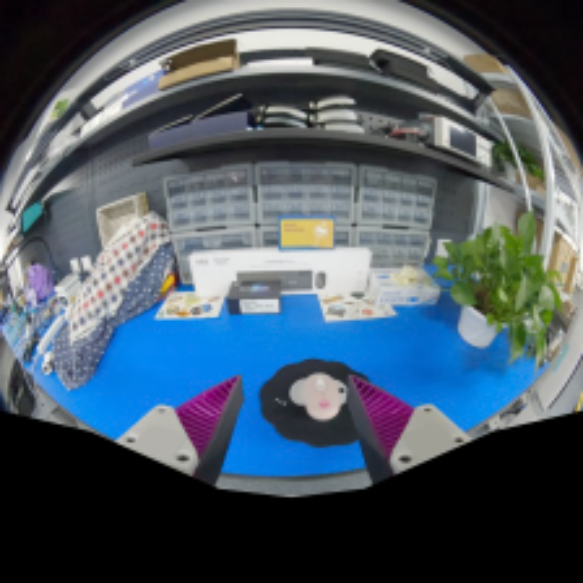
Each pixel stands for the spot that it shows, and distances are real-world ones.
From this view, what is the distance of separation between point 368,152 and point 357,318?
59.0 centimetres

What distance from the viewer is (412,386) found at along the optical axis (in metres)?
0.388

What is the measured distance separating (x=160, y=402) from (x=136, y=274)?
0.422 meters

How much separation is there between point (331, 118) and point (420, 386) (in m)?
0.682

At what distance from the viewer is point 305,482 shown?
26.9 cm

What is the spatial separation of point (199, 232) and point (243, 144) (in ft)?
1.003

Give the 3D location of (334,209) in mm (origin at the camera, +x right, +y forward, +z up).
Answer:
(125, 639, 241)

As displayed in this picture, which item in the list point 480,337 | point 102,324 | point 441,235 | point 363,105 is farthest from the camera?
point 441,235

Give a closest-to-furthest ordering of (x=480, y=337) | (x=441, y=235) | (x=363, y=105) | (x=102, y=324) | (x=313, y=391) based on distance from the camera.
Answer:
(x=313, y=391), (x=480, y=337), (x=102, y=324), (x=363, y=105), (x=441, y=235)

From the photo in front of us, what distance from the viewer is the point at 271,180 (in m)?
0.590

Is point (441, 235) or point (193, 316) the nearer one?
point (193, 316)

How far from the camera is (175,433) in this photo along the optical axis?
0.075 meters

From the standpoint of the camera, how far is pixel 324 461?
0.276 meters

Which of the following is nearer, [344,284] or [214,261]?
[214,261]

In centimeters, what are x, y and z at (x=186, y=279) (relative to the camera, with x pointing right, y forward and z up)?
(-37.1, 73.8, 3.8)

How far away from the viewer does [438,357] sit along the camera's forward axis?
1.460 ft

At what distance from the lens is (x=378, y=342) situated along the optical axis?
51.3 cm

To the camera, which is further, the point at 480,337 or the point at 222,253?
the point at 222,253

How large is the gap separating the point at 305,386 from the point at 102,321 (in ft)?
1.984

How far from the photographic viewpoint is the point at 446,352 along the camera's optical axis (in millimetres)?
454

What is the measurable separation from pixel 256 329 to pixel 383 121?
831 millimetres

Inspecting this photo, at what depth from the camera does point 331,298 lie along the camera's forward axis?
68.5 cm

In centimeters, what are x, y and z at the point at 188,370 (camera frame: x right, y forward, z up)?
(-22.5, 43.8, -17.4)
